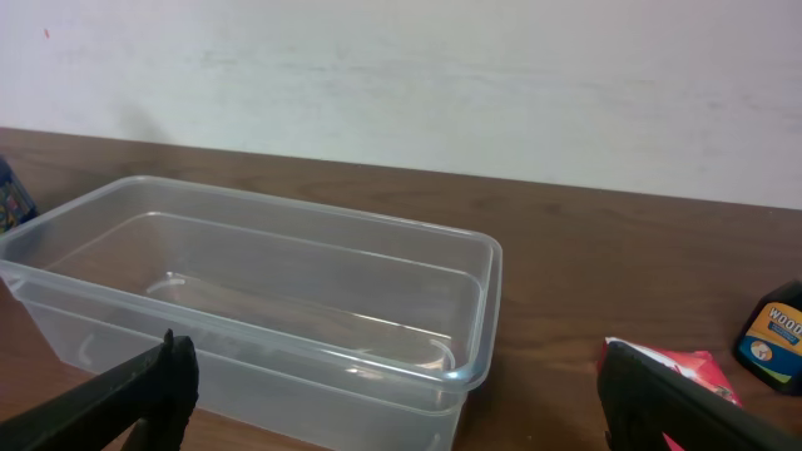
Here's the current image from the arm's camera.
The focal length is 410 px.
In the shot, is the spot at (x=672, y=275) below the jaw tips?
No
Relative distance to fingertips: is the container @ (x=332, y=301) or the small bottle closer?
The container
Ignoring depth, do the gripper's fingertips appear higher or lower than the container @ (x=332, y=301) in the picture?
Lower
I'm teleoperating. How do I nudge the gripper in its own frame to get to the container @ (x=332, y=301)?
Left 2.2 inches, down 5.2 inches and forward 8.5 inches
